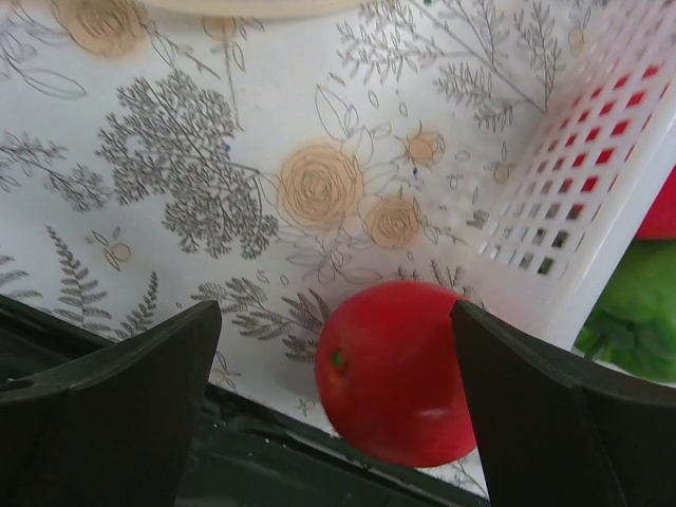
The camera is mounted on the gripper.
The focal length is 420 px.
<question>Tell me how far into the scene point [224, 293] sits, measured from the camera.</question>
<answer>about 7.6 inches</answer>
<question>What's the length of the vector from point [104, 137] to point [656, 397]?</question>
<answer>about 7.4 inches</answer>
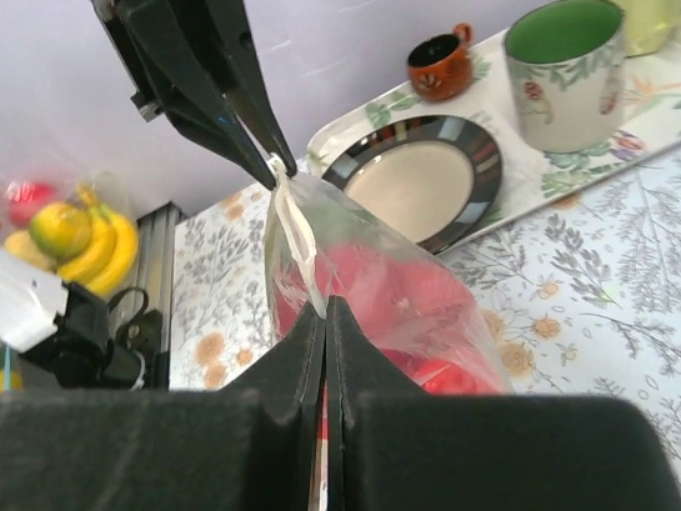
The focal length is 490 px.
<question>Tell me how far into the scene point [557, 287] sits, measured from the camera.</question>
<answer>about 16.9 inches</answer>
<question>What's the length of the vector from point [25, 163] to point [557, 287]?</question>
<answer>about 27.8 inches</answer>
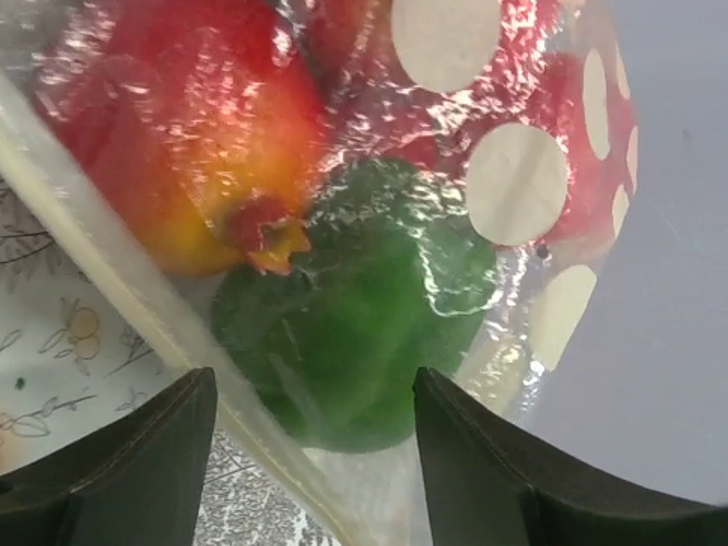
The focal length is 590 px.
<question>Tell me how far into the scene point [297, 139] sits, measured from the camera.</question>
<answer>about 5.2 inches</answer>
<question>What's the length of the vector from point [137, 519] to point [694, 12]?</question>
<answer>about 18.4 inches</answer>
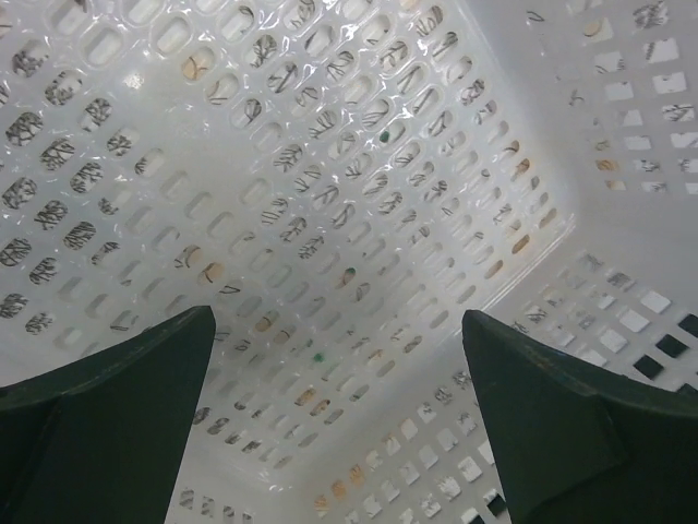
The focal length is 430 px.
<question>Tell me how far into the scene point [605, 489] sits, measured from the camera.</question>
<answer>about 2.8 inches</answer>
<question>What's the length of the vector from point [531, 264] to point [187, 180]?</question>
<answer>about 6.0 inches</answer>
